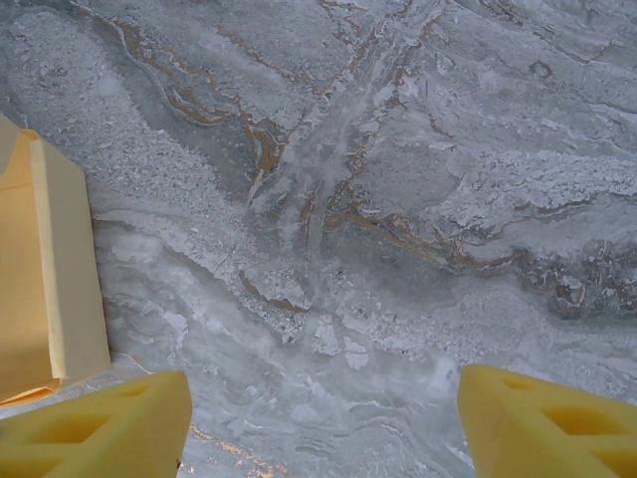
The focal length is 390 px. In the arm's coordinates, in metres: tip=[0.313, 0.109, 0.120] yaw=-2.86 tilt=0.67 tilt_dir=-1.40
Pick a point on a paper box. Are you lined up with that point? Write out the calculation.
Paper box: at (54, 346)
Going straight down, the gripper lands at: (306, 357)
Error right in the image: about -0.098 m
Error up in the image: about 0.010 m
Image right, in the arm's axes = (cos(yaw), sin(yaw)) = (cos(-2.86), sin(-2.86)) = (-0.961, -0.278)
Image up, in the arm's axes = (-sin(yaw), cos(yaw)) = (0.278, -0.961)
Move = error right * image right + error up * image up = -0.098 * (-0.961, -0.278) + 0.010 * (0.278, -0.961) = (0.097, 0.018) m
New position = tip + move = (0.313, 0.109) + (0.097, 0.018) = (0.410, 0.127) m
Length of the move = sqrt(0.097^2 + 0.018^2) = 0.099 m
Lined up (within 0.02 m)? 0.099 >= 0.02, so no
